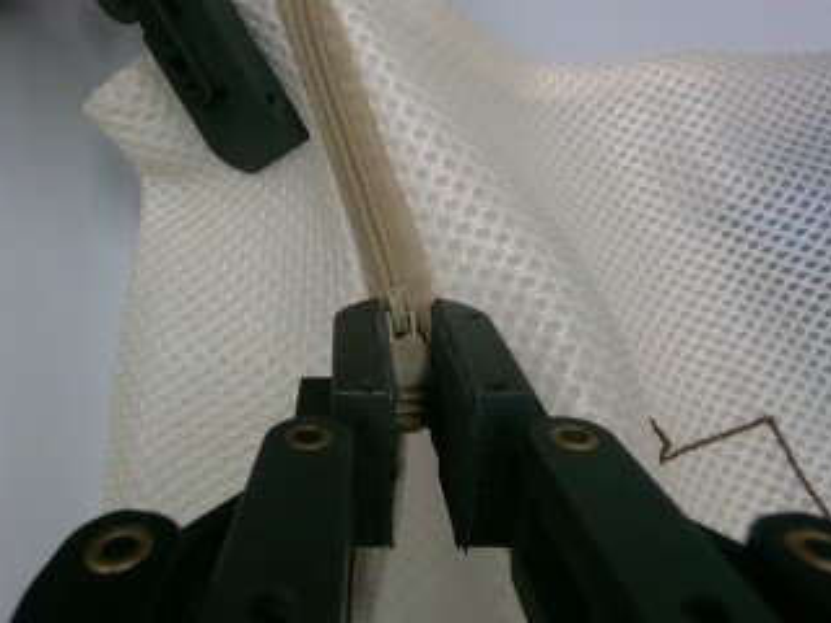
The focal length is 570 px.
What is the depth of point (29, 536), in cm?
13.8
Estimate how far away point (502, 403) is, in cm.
7.2
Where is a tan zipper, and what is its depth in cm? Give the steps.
Pixel: (354, 167)
Endpoints: (344, 202), (398, 184)
Size in the image = √((398 - 344)² + (202 - 184)²) = 57 px
Real size ≈ 1.1 cm
Distance from the camera = focal length · real size / size in the image = 570 · 1.1 / 57 = 11.0 cm
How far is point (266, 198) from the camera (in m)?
0.141
